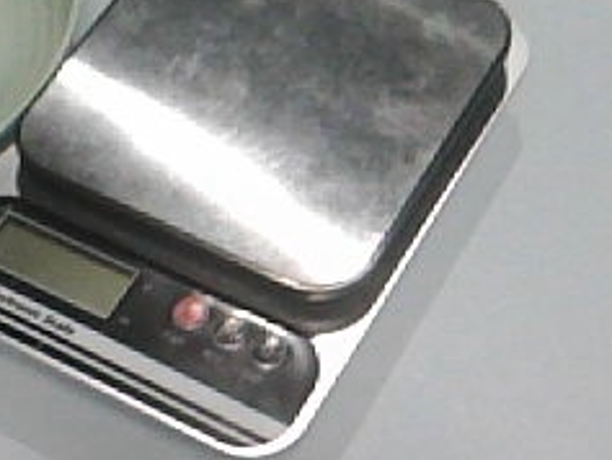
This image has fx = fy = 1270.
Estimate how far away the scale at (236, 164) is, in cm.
45.3
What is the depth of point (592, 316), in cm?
43.0
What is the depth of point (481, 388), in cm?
41.8
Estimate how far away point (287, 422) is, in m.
0.389
